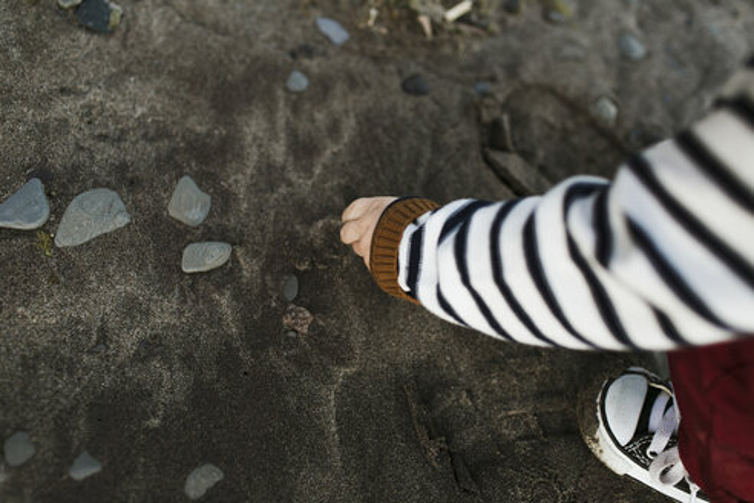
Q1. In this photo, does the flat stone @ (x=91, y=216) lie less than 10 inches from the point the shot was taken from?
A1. no

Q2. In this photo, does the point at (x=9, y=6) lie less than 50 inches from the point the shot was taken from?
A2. yes

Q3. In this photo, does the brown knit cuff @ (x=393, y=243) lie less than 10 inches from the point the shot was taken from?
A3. no

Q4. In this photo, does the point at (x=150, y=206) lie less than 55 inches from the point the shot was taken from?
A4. yes

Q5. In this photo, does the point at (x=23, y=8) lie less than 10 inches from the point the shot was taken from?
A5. no

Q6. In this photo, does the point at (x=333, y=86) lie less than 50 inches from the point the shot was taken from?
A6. yes

